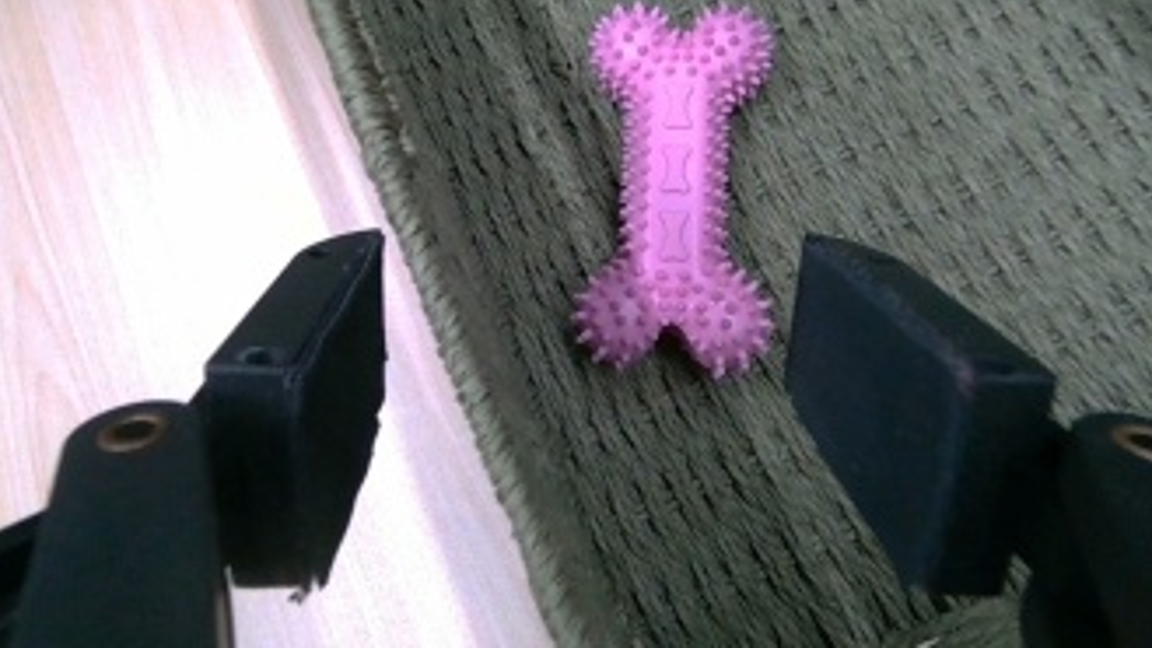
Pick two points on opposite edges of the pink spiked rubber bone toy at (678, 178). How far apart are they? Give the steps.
Real size ≈ 9.2 cm
Edge pixels: (673, 325), (685, 31)
Size in pixels = √((685 − 673)² + (325 − 31)²) = 294 px
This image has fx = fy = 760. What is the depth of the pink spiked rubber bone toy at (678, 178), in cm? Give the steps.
Depth = focal length × real size ÷ size in pixels = 760 × 9.2 ÷ 294 = 23.8 cm
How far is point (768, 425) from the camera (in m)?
0.235
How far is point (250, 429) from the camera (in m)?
0.070
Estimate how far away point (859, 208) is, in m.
0.247
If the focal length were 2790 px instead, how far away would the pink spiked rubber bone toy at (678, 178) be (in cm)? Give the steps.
Depth = focal length × real size ÷ size in pixels = 2790 × 9.2 ÷ 294 = 87.3 cm
